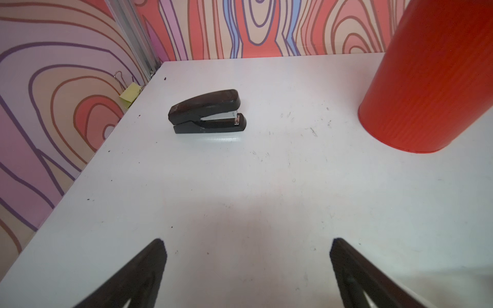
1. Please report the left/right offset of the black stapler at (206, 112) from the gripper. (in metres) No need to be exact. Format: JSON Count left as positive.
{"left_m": 0.05}
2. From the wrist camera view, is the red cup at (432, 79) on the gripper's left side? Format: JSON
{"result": false}
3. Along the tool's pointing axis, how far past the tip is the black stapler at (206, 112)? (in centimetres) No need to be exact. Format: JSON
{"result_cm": 17}
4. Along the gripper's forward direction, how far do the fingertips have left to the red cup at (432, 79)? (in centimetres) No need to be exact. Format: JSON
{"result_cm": 11}
